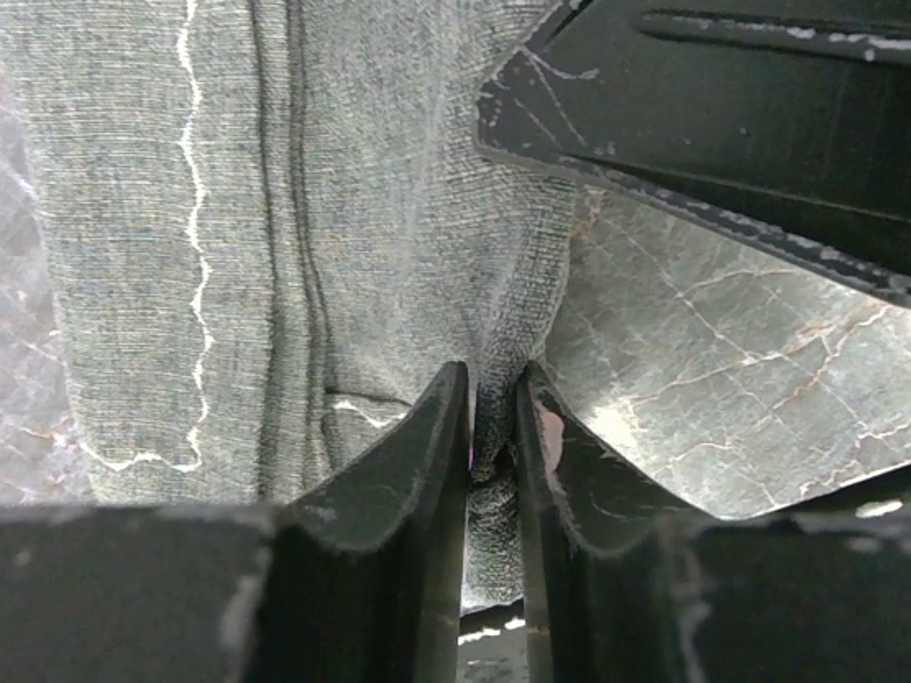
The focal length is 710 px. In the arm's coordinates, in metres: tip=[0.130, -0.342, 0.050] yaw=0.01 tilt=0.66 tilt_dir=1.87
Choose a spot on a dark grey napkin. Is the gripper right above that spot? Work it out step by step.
Dark grey napkin: at (284, 143)
Spot straight below the gripper: (490, 376)
Gap right in the image ≈ -0.059 m
Gap up in the image ≈ 0.047 m
Image right, in the arm's axes = (cos(yaw), sin(yaw)) = (cos(0.01), sin(0.01)) = (1.000, 0.010)
Image up, in the arm's axes = (-sin(yaw), cos(yaw)) = (-0.010, 1.000)
Move = gap right × image right + gap up × image up = -0.059 × (1.000, 0.010) + 0.047 × (-0.010, 1.000) = (-0.059, 0.046) m
New position = tip + move = (0.130, -0.342) + (-0.059, 0.046) = (0.071, -0.296) m
Distance to move = √((-0.059)² + 0.046²) = 0.075 m
Lined up (within 0.02 m)? 0.075 ≥ 0.02, so no
